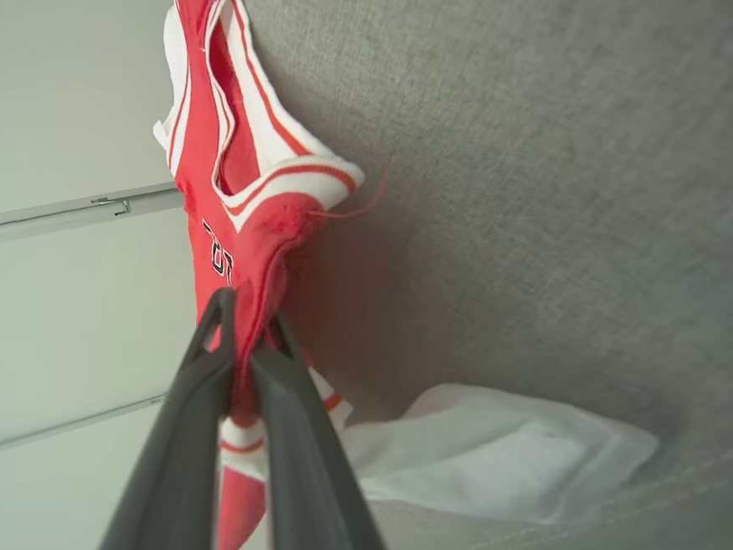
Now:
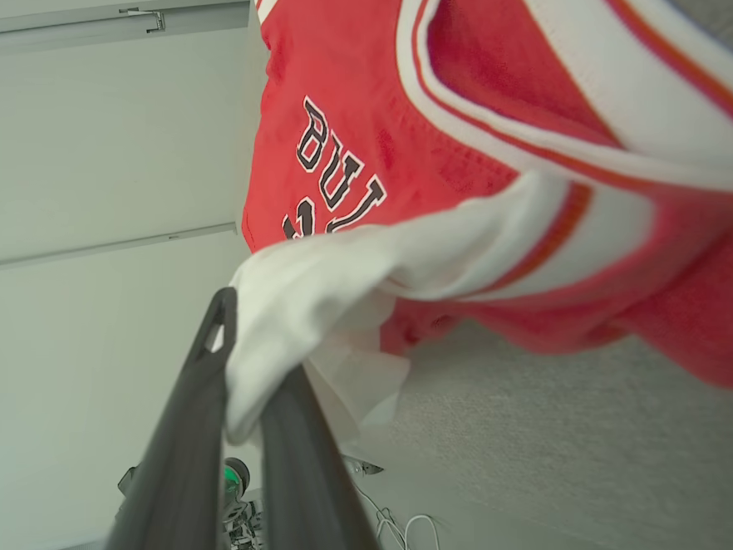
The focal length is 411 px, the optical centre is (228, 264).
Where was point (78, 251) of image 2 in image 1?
[57, 429]
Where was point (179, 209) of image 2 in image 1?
[159, 372]
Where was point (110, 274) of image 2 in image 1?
[91, 451]
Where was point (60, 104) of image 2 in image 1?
[40, 280]
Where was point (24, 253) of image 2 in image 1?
[0, 437]
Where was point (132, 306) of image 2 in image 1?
[115, 485]
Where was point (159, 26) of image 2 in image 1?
[125, 209]
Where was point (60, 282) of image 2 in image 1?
[37, 467]
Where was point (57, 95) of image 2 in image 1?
[38, 273]
